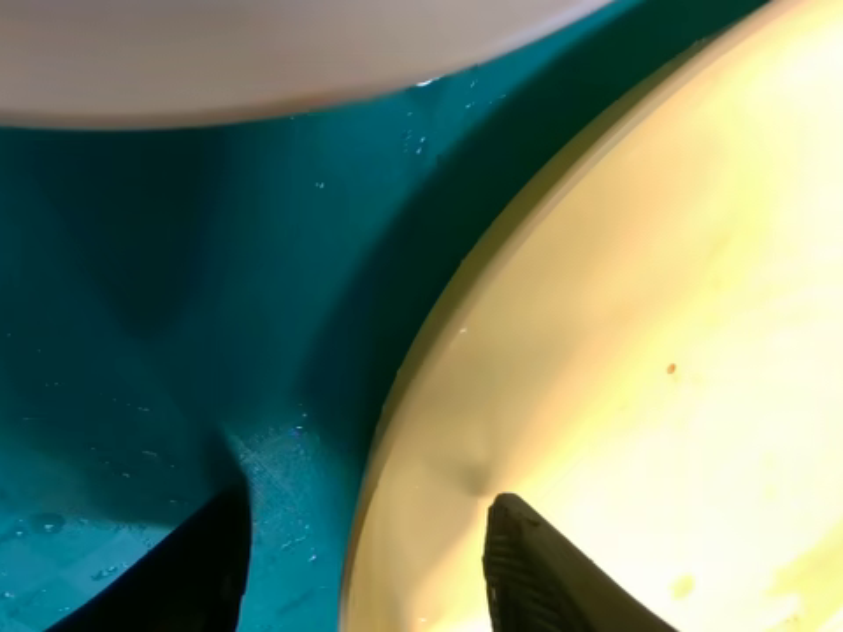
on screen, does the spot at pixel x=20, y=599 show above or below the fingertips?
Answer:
below
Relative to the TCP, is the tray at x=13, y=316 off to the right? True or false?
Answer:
false
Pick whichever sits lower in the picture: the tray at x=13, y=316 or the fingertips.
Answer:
the fingertips
